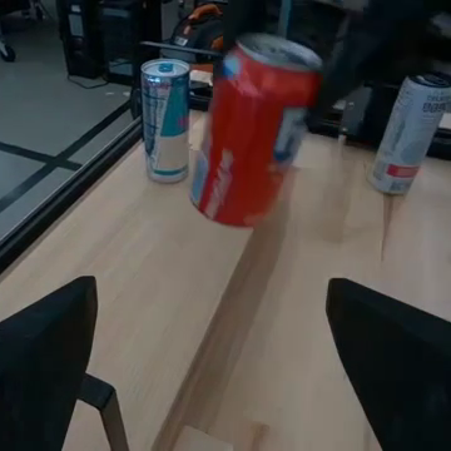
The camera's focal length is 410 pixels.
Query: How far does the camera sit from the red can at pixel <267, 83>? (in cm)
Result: 23.1 centimetres
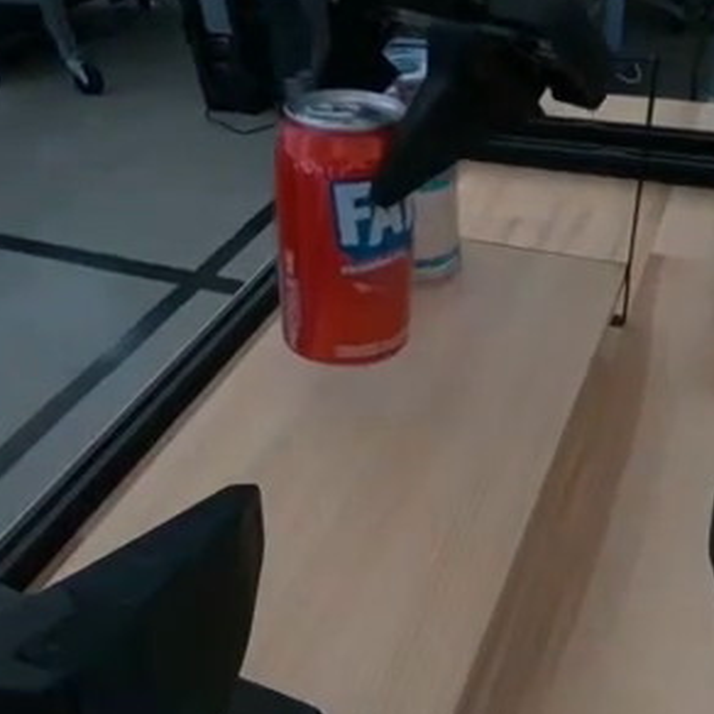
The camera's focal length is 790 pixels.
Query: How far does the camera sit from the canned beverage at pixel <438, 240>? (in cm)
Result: 50.2 centimetres
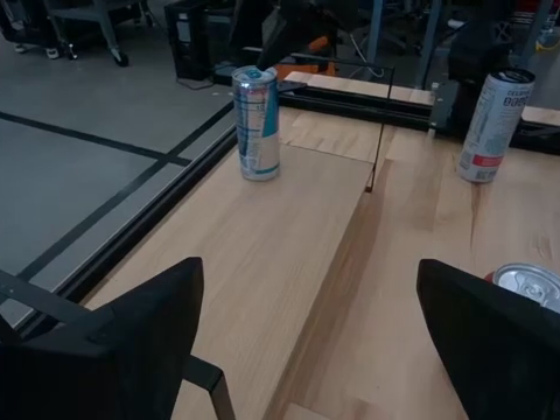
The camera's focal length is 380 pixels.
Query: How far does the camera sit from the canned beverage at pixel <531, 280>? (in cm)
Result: 27.3 centimetres
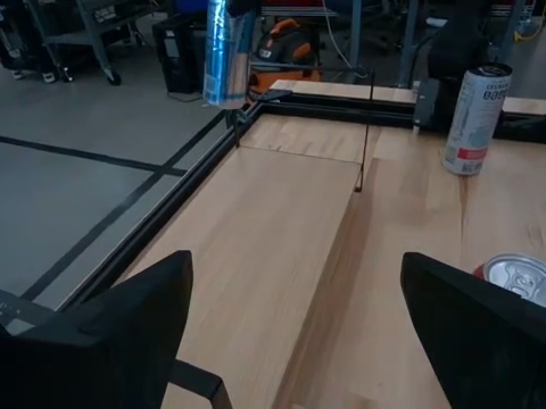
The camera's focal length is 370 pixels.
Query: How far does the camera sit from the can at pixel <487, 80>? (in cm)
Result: 47.5 centimetres
